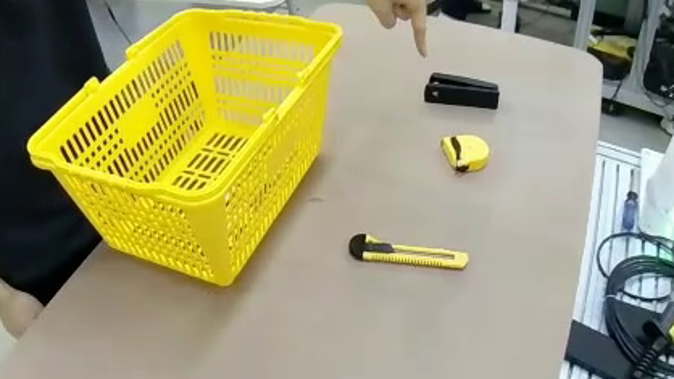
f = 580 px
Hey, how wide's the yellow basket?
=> The yellow basket: about 28.3 cm.
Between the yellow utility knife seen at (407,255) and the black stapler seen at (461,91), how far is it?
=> It's about 34.6 cm.
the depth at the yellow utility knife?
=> Estimated at 68.7 cm.
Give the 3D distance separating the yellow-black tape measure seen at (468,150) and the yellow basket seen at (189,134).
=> ~40.8 cm
